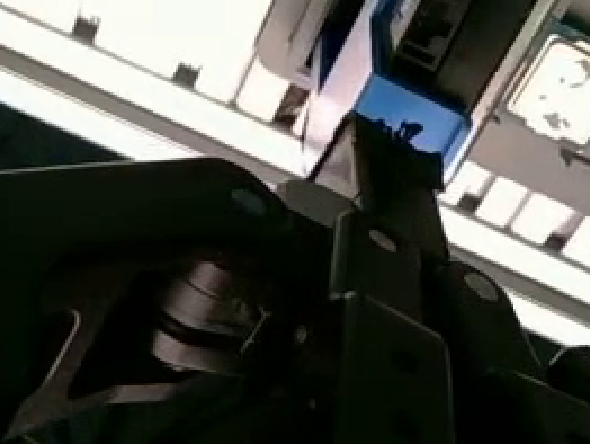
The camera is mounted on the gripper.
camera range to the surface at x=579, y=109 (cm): 30.8
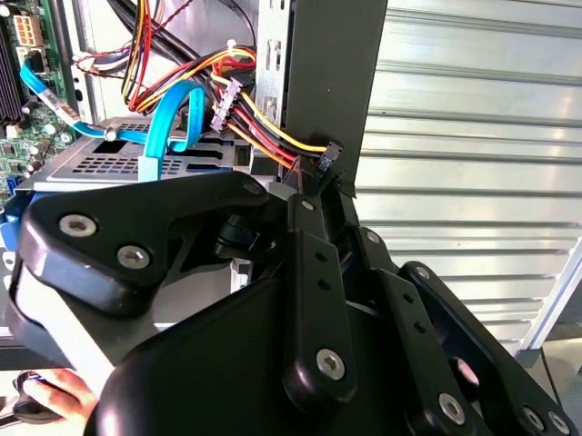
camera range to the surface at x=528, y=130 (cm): 36.7
